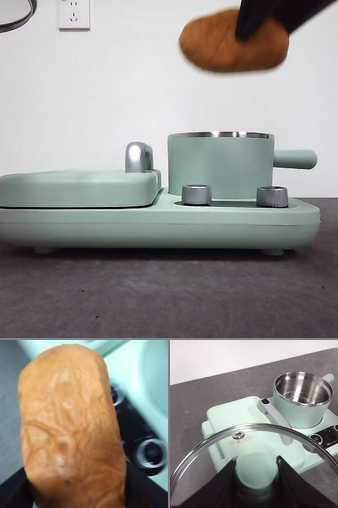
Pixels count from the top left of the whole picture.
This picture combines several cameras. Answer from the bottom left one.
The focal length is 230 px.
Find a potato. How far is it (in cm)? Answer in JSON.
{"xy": [70, 431], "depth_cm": 10.0}
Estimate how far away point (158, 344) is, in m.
0.249
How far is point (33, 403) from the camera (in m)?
0.106
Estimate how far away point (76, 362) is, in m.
0.110
